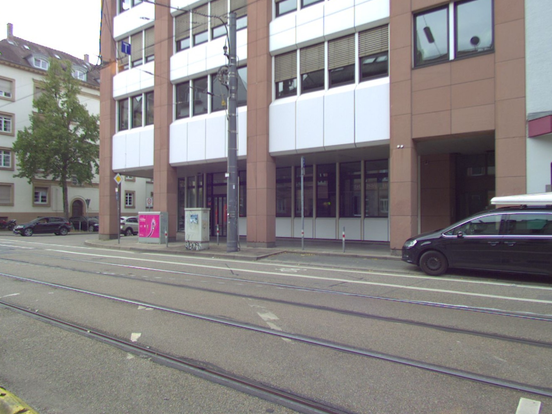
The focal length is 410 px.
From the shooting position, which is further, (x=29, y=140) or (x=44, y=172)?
(x=44, y=172)

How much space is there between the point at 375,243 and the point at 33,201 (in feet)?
110

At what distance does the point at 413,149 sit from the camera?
13917 millimetres

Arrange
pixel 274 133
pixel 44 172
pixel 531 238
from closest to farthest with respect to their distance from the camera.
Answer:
pixel 531 238
pixel 274 133
pixel 44 172

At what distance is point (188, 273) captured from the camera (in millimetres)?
10415

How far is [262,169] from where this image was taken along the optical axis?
667 inches

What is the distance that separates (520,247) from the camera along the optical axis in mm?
9997

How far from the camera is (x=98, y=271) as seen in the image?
34.8ft

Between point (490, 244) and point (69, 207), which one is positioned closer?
point (490, 244)

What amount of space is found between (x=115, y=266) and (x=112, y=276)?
1824mm

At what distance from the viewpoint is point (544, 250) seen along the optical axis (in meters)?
9.81

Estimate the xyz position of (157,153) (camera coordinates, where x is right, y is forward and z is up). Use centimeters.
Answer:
(-600, 2048, 263)

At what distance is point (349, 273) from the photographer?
11.1m

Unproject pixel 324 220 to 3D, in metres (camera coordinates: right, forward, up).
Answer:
(2.26, 19.93, -0.62)

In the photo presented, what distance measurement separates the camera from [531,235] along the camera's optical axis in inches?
390

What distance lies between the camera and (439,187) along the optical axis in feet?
56.5

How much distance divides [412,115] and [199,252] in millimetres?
8950

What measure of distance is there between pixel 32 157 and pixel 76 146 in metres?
3.58

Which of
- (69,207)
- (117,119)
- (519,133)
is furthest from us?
(69,207)

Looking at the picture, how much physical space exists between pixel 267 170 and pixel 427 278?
27.1 ft

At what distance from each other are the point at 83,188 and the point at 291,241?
29990mm

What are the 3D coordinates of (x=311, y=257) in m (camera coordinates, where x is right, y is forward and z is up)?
(1.23, 14.98, -1.74)

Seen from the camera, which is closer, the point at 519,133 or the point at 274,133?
the point at 519,133
